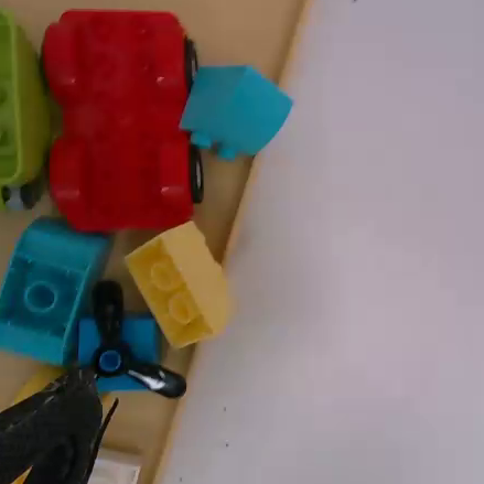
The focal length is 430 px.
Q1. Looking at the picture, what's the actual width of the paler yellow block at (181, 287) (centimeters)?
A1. That'd be about 3.8 cm.

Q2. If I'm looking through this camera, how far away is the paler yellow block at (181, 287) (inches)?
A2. It's roughly 7.3 in from the lens.

